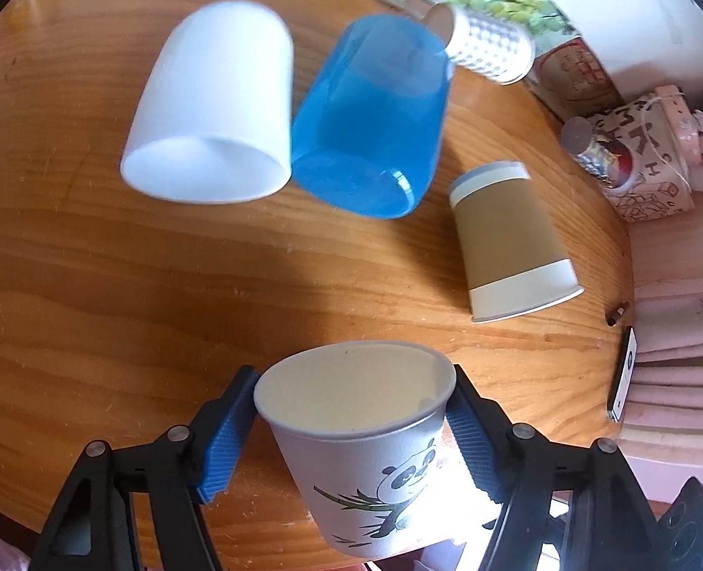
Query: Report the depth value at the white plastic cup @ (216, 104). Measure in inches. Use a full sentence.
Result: Seen from the camera, the white plastic cup @ (216, 104) lies at a depth of 3.2 inches.
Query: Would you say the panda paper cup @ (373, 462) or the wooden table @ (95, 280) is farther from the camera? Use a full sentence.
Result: Between the panda paper cup @ (373, 462) and the wooden table @ (95, 280), the object deeper in the scene is the wooden table.
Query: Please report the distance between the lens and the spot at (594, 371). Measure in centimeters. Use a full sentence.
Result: The z-distance from the camera to the spot at (594, 371) is 28.6 centimeters.
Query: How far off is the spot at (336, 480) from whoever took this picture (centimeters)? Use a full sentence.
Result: From the viewpoint of this photo, the spot at (336, 480) is 7.8 centimeters away.
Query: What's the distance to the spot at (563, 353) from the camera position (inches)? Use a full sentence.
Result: The camera sees the spot at (563, 353) at a depth of 9.7 inches.
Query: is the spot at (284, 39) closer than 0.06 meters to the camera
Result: no
